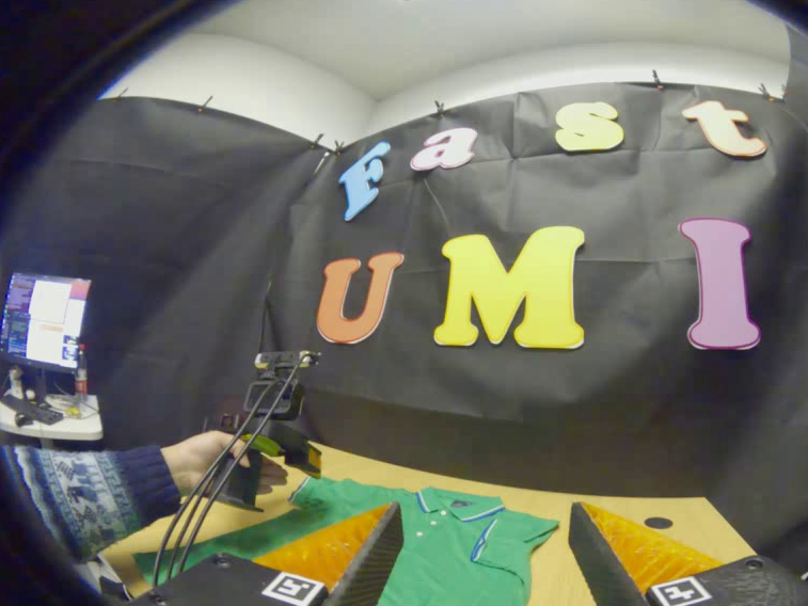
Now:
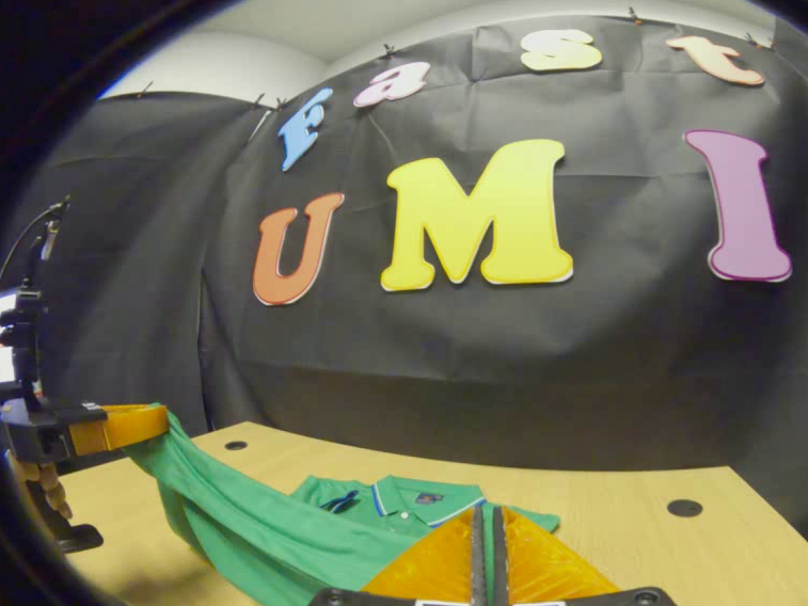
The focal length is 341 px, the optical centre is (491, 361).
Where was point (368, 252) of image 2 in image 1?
[423, 308]
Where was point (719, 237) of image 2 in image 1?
[699, 315]
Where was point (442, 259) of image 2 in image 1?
[484, 323]
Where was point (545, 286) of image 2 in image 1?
[562, 351]
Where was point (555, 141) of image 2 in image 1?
[578, 228]
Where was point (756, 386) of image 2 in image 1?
[725, 432]
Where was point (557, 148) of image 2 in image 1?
[579, 236]
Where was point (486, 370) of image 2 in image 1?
[512, 411]
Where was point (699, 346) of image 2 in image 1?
[677, 399]
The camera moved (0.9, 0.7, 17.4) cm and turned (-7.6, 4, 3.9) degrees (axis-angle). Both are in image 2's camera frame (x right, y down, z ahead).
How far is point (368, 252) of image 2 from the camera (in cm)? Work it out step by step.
In image 1: (423, 308)
Lens distortion: too large to triangulate
Depth ≈ 61.6 cm
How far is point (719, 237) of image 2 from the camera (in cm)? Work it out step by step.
In image 1: (699, 315)
Lens distortion: too large to triangulate
Depth ≈ 39.5 cm
